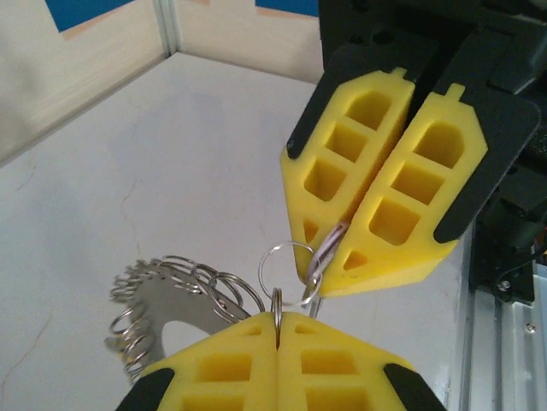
The spot at 332,364 is how far from the camera? Roughly is fine. Reply in plain English.

The camera's distance to the spot at 332,364 comes out to 0.07 m.

what's the real distance the thin metal blade at 326,253 to the spot at 499,101
Roughly is fine. Reply in plain English.

Measured point to point, the thin metal blade at 326,253 and the spot at 499,101 are 0.06 m apart.

Estimate how far the spot at 175,50 lies from the spot at 209,148 in the physical scene. Roughly is fine. Reply in plain English.

Straight-line distance, the spot at 209,148 to the spot at 175,50: 0.43 m.

How far back from the lens is the spot at 175,50? Roughly is fine. Reply in plain English.

Along the camera's viewing axis, the spot at 175,50 is 0.86 m out.

Which of the thin metal blade at 326,253 and the spot at 17,297 is at the greater distance from the camera? Reply in plain English.

Checking the thin metal blade at 326,253 against the spot at 17,297, the farther from the camera turns out to be the spot at 17,297.

Tell me the distance from the viewpoint to the spot at 499,101. Roughly is fine. Reply in plain English.

Along the camera's viewing axis, the spot at 499,101 is 0.08 m out.

What is the direct line distance between the spot at 332,364 and the spot at 129,30? Roughly is fine. Reply in plain English.

The spot at 332,364 and the spot at 129,30 are 0.86 m apart.

The spot at 209,148 is less than 0.25 m from camera, true? Write 1 for yes and 0 for no.

0

